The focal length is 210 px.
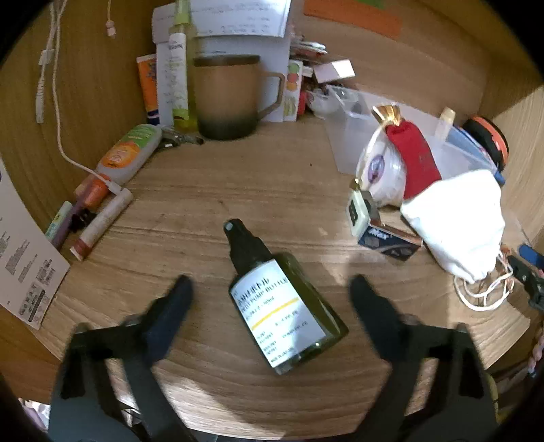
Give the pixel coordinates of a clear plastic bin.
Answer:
(343,143)

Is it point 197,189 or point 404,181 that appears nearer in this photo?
point 404,181

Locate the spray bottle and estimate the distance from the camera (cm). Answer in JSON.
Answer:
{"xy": [284, 298], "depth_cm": 8.7}

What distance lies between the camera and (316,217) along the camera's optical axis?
17.5cm

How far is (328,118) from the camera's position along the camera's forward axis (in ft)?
0.933

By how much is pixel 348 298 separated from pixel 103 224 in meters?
0.205

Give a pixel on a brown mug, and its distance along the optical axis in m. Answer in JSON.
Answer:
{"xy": [226, 97], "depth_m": 0.216}

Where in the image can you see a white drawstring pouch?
(456,221)

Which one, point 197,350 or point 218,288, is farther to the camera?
point 218,288

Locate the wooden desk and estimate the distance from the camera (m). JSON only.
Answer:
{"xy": [204, 204], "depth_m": 0.177}

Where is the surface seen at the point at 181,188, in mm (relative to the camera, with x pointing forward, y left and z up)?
(191, 89, 31)

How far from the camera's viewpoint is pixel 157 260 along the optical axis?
0.135m

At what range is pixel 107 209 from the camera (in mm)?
146

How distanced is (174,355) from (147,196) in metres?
0.150

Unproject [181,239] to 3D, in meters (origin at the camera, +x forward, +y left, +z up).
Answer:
(0.150, 0.070, -0.015)

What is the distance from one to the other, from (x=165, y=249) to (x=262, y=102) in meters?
0.247

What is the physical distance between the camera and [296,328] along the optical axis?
0.078 m

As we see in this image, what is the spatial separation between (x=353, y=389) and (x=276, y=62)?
365mm

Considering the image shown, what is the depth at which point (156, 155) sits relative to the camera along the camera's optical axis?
233mm

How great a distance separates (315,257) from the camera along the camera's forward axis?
5.79 inches

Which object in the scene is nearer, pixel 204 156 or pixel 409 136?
pixel 409 136

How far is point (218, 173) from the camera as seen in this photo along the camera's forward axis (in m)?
0.211

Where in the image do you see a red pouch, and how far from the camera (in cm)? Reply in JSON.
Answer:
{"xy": [417, 156], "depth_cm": 13.0}
